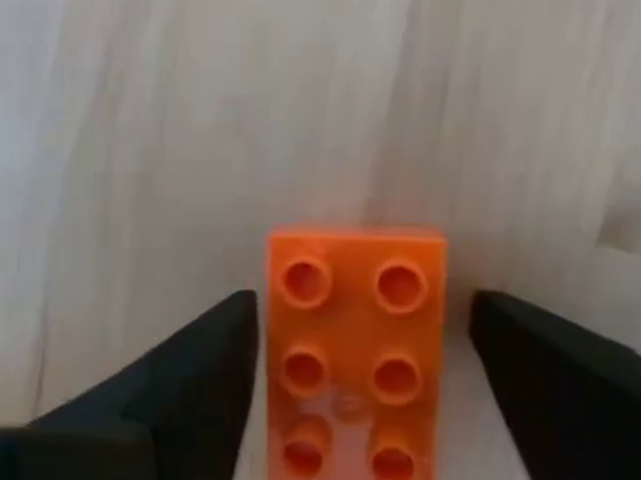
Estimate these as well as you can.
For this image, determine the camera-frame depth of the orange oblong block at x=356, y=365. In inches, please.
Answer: roughly 3.1 in
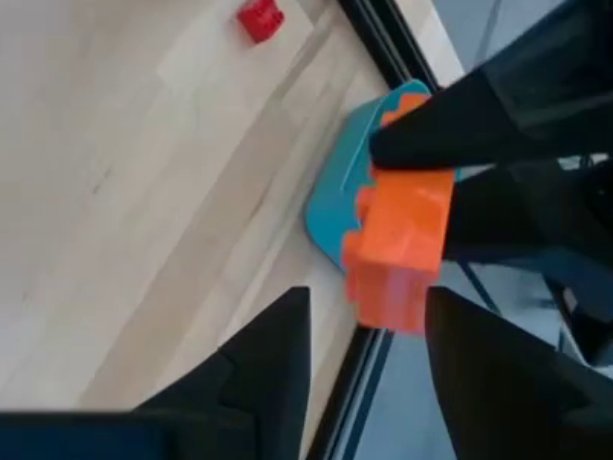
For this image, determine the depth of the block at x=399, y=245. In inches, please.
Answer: roughly 4.7 in
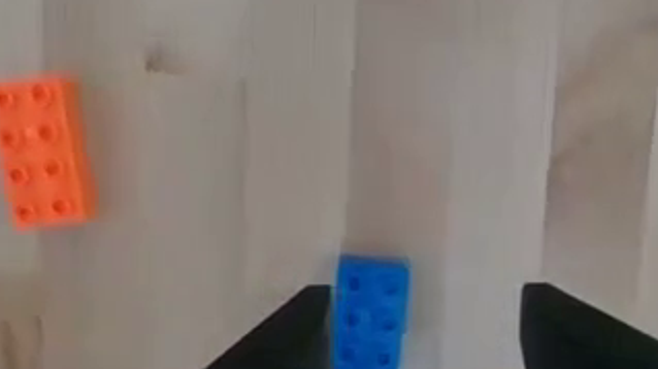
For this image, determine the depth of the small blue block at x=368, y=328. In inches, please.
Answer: roughly 11.7 in
